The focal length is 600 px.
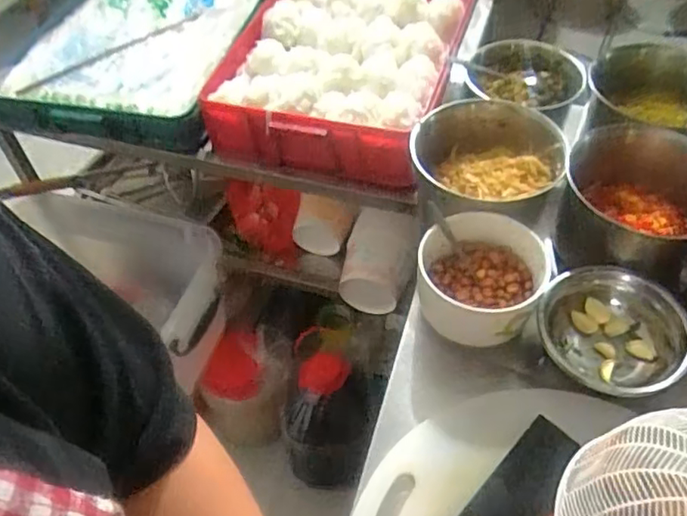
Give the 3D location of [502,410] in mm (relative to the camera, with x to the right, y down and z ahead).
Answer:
(162, 156, 616)

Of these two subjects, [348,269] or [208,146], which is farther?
[348,269]

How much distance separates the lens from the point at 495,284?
0.670 meters

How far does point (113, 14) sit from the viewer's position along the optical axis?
1.234 meters

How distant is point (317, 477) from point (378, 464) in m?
0.800

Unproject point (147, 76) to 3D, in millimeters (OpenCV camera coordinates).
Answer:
(-347, -320, 1076)

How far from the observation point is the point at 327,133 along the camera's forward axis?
90.6 centimetres

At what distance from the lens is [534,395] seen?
62.2cm

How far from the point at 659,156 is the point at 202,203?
0.958 meters

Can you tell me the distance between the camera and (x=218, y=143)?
1.015m

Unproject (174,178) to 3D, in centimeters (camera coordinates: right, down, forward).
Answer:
(-38.4, -17.9, 137.4)

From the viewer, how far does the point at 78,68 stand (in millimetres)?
1065

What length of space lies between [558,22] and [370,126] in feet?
6.842

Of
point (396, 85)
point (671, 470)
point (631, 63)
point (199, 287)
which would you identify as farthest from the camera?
point (199, 287)

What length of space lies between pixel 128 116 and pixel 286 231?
0.348 m

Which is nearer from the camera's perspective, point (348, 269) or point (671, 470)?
point (671, 470)

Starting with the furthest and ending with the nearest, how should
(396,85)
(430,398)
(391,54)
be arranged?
(391,54), (396,85), (430,398)

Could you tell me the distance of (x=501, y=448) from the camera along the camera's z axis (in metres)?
0.588

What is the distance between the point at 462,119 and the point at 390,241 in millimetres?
303

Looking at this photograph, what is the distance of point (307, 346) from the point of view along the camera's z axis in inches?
49.82

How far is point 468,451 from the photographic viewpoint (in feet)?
1.940

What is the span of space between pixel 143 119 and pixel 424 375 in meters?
0.655

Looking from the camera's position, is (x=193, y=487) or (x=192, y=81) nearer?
(x=193, y=487)
